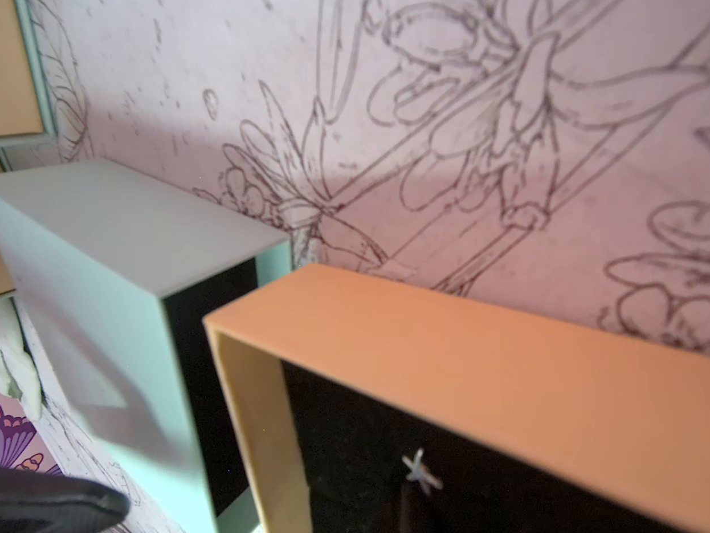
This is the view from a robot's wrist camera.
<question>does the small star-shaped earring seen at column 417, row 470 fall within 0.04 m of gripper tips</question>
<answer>Yes</answer>
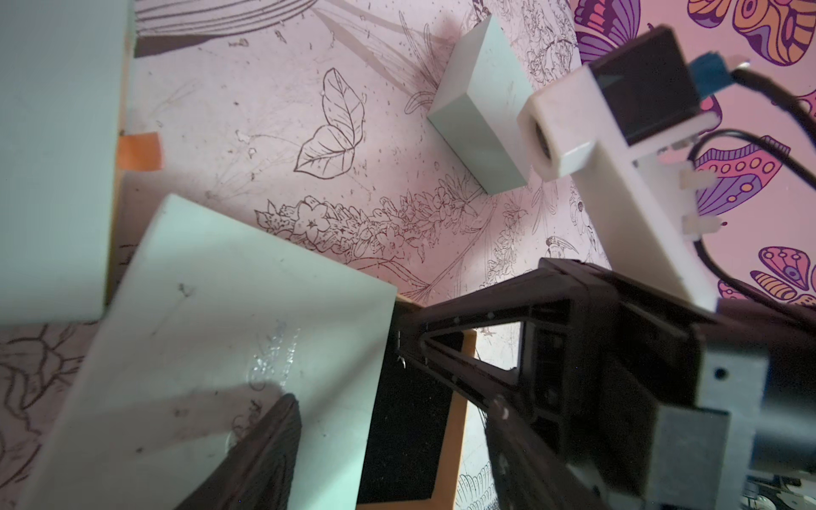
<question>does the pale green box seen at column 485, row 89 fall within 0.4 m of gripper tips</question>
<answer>Yes</answer>
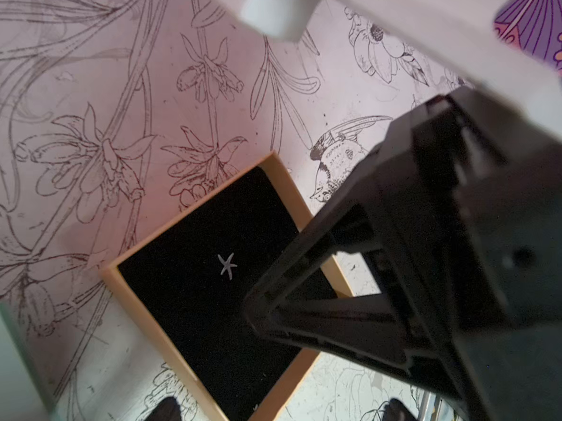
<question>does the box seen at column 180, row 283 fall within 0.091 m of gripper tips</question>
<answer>Yes</answer>
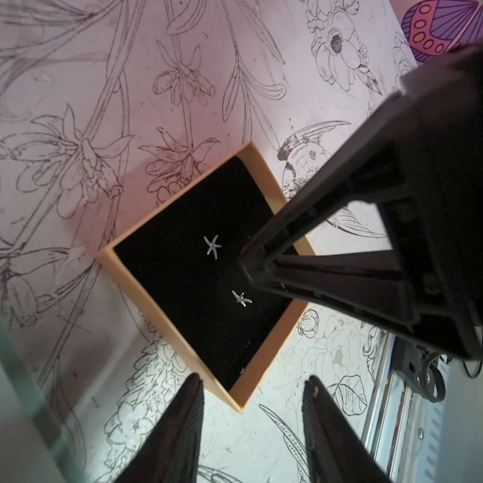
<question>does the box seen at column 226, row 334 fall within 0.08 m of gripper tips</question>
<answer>Yes</answer>
